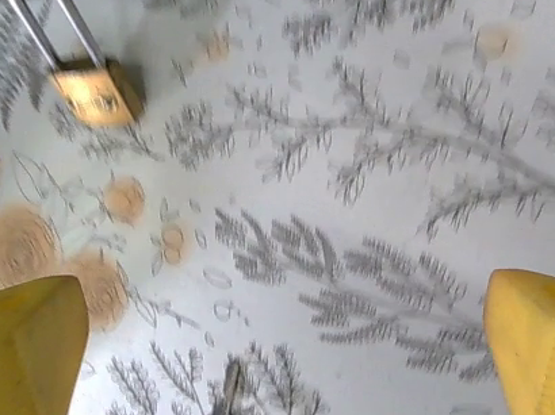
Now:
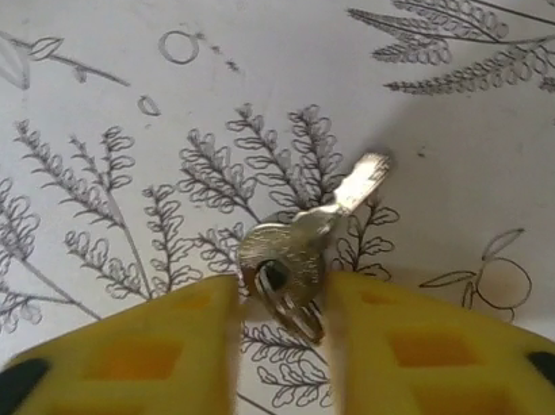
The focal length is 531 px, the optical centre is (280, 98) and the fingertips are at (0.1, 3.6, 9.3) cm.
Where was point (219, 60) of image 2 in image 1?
[240, 318]
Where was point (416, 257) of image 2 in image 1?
out of view
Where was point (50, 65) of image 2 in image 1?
[165, 316]
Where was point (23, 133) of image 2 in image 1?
[153, 348]
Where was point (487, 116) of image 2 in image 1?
[370, 357]
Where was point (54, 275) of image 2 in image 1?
out of view
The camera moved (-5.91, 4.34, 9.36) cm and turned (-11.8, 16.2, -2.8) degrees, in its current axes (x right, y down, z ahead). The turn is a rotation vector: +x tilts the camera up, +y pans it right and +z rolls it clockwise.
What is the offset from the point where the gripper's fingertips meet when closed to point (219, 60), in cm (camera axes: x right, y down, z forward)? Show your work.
In image 1: (240, 318)
Lens distortion: small
Corrected for the turn = (240, 318) rotated by (11.8, -16.2, 2.8) degrees = (80, 202)
Disparity in y = 202 - 60 = 142 px
Pixels from centre = 202 - 98 = 104 px
Depth = (focal length × move down - pixels from centre × move ahead) / disparity = (531 × 4.34 - 104 × 9.36) / 142 = (2304.54 - 973.44) / 142 = 1331.1 / 142 = 9.4 cm
Right of the camera = (x - centre x) × depth / focal length = (219 - 280) × 9.4 / 531 = -1.1 cm
Down from the camera = (y - centre y) × depth / focal length = (60 - 98) × 9.4 / 531 = -0.7 cm
From the fingertips = (right, down, depth) - fingertips = (-1.1, -0.7, 9.4) - (0.1, 3.6, 9.3) = (-1.2, -4.3, 0.1) cm
Would the fingertips close on that exact spot? no
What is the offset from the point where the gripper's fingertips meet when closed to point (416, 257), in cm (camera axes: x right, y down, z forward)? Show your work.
In image 1: out of view, so can't triangulate
Depth by eye ≈ 9.1 cm
Right of the camera = (x - centre x) × depth / focal length = (416 - 280) × 9.1 / 531 = 2.3 cm
Down from the camera = (y - centre y) × depth / focal length = (257 - 98) × 9.1 / 531 = 2.7 cm
From the fingertips = (right, down, depth) - fingertips = (2.3, 2.7, 9.1) - (0.1, 3.6, 9.3) = (2.2, -0.9, -0.2) cm
Would the fingertips close on that exact spot? maybe
